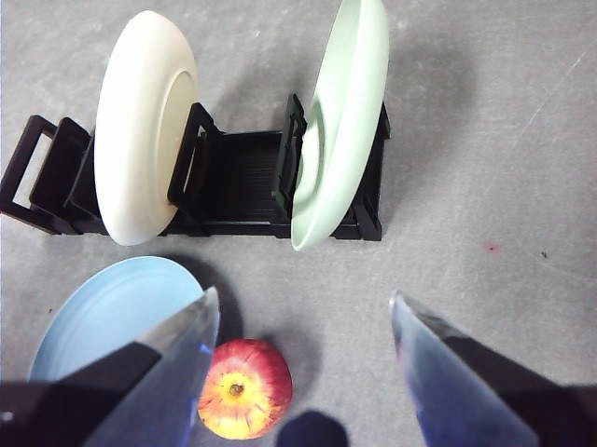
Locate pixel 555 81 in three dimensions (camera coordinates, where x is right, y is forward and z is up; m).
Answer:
(0.218, 0.369, 0.123)

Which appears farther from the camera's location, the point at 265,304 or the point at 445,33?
the point at 445,33

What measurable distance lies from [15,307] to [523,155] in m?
0.545

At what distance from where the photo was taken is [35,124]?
0.474 m

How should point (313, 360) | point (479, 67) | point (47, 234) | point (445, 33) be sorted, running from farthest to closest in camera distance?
point (47, 234) > point (445, 33) > point (479, 67) > point (313, 360)

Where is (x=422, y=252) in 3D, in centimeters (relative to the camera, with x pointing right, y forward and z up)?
(9.7, 35.0, -2.5)

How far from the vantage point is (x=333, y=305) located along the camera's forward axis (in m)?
0.358

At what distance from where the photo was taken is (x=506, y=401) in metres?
0.074

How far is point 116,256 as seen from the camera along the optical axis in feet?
1.498

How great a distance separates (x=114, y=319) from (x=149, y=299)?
43 mm

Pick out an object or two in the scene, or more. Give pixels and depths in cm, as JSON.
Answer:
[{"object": "sage-green plate", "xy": [340, 122], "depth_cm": 22.6}, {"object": "cream plate", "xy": [141, 126], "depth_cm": 28.9}, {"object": "rack", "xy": [238, 178], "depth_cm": 43.9}, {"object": "blue plate", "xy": [104, 312], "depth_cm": 42.4}, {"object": "apple", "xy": [244, 386], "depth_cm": 29.6}]

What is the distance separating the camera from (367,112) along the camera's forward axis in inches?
9.15

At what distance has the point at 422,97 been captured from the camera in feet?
1.337

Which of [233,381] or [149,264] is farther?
[149,264]

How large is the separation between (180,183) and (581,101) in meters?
0.350

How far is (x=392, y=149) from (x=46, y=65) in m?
0.566

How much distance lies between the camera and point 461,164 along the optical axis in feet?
1.208

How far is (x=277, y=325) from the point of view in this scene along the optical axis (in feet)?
1.205
